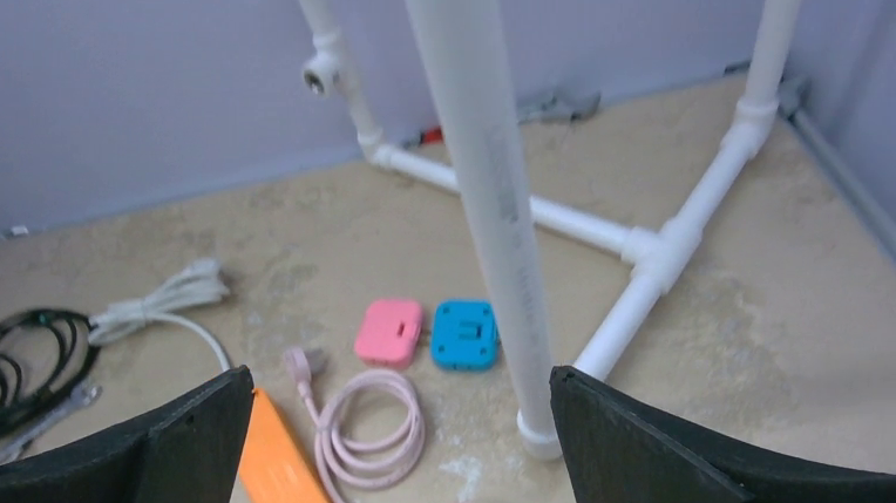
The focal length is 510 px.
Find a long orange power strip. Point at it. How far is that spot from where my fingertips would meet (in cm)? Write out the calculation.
Where the fingertips would meet: at (401, 373), depth ≈ 14.8 cm
Long orange power strip: at (282, 487), depth ≈ 38.9 cm
Ahead = object depth - fingertip depth = 38.9 - 14.8 = 24.1 cm
Right of the fingertips ≈ -9.5 cm
Down from the fingertips ≈ 13.1 cm
Total distance = √(ahead² + right² + down²) = √(24.1² + (-9.5)² + 13.1²) = 29.0 cm
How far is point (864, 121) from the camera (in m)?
0.470
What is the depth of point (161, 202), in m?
0.763
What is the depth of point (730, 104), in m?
0.553
